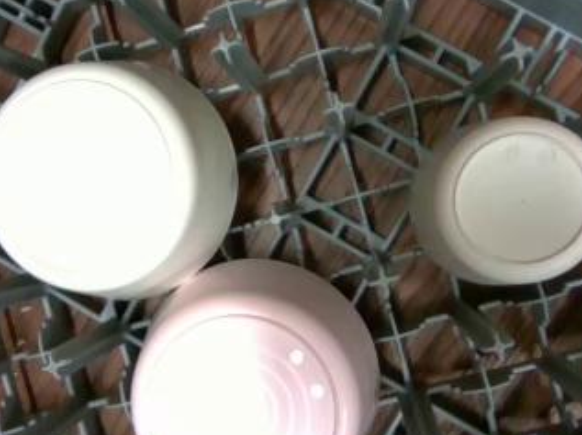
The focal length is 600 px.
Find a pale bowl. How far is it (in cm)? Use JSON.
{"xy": [250, 384], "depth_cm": 24.4}
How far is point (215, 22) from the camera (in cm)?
32.4
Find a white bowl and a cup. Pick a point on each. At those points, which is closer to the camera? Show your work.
White bowl: pixel (107, 178), depth ≈ 25.0 cm
Cup: pixel (511, 202), depth ≈ 20.3 cm
Depths: 20.3 < 25.0
Answer: cup
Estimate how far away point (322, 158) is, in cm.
32.6
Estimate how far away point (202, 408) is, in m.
0.24
